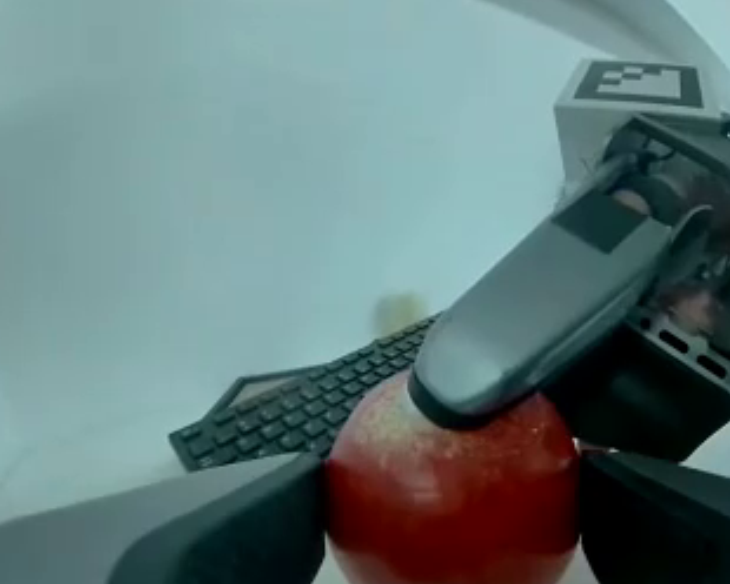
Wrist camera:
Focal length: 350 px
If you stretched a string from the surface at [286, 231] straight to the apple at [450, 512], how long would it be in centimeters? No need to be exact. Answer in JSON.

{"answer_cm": 42}

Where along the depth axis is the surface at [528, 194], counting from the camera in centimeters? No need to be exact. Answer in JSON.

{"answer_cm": 61}

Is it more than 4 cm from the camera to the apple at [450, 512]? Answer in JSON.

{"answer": true}

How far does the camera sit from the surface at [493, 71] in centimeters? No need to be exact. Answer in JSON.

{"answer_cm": 56}

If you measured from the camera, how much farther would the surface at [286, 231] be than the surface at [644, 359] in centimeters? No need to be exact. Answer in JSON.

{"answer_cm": 36}

